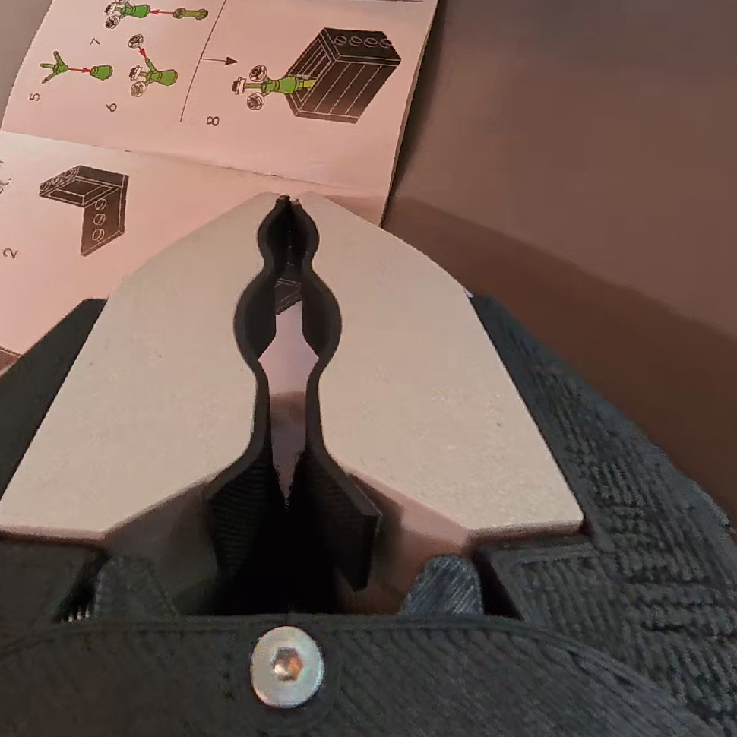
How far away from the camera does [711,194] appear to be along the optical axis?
0.13m

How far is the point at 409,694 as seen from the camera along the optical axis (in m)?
0.06

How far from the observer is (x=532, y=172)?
135 millimetres

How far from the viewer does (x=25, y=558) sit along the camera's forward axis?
63 millimetres

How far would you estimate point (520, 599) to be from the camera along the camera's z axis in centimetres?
6.5

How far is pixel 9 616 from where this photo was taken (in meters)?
0.06

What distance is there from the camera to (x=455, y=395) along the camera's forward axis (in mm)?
83

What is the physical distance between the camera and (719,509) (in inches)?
4.92
